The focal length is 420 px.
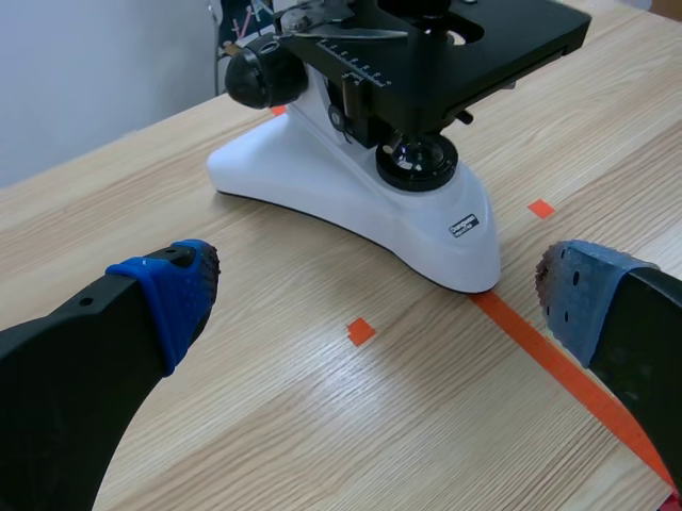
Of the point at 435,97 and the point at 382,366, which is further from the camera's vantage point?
the point at 382,366

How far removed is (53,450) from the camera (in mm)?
66

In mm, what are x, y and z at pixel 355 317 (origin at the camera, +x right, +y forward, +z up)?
(9, 343, -45)

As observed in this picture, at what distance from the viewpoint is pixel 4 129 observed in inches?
45.45

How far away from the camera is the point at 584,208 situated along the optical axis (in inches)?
15.47

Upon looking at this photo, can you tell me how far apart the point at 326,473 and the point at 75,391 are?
0.784ft

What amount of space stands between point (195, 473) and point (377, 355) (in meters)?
0.151

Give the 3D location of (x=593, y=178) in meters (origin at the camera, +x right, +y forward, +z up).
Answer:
(0.248, 0.414, 0.085)

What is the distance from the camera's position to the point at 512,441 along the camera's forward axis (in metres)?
0.279

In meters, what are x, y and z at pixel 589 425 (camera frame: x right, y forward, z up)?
(0.166, 0.281, -0.110)

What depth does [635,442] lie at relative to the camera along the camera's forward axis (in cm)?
27.3

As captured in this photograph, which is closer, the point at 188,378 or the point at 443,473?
the point at 443,473

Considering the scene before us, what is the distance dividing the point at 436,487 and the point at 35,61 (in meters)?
1.420

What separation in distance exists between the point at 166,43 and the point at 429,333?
4.570 feet

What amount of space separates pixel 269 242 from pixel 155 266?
30.6cm

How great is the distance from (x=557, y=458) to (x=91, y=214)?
1.552 ft

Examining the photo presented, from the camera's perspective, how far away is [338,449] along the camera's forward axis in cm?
28.4

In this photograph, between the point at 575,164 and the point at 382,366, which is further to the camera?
the point at 575,164

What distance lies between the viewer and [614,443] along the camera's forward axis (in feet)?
0.897

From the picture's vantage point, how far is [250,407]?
30.5cm

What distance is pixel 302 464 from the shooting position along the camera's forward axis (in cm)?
28.0

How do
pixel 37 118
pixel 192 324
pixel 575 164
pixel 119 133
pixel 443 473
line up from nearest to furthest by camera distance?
pixel 192 324 < pixel 443 473 < pixel 575 164 < pixel 37 118 < pixel 119 133

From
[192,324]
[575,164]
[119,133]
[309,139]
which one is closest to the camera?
[192,324]
